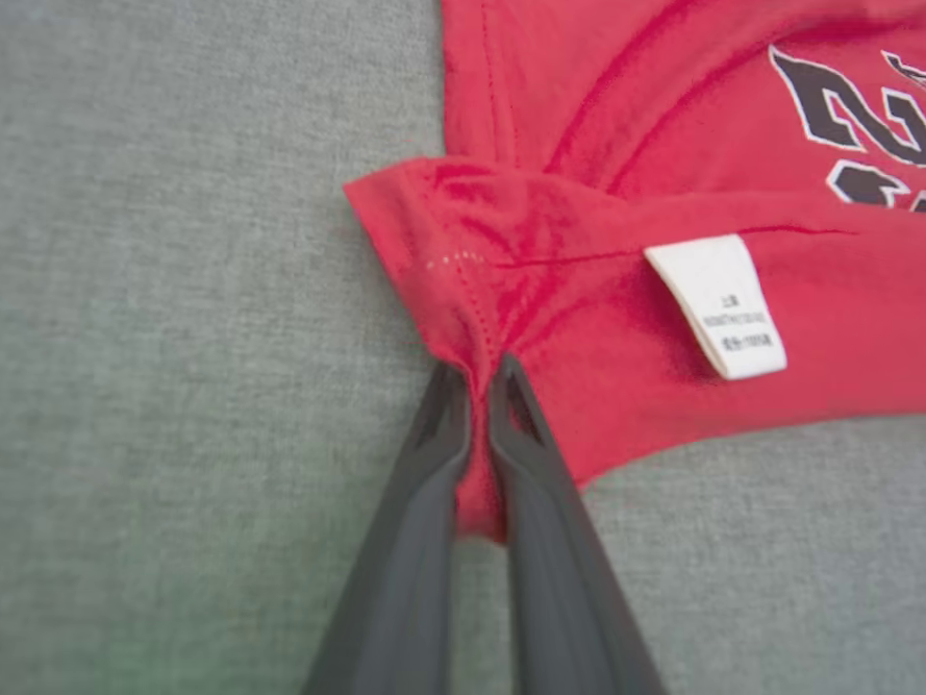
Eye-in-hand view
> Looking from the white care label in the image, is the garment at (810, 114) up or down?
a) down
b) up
b)
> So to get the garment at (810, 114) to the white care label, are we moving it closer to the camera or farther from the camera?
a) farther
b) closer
b)
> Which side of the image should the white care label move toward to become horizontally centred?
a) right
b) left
b)
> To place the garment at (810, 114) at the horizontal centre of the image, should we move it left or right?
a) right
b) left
b)
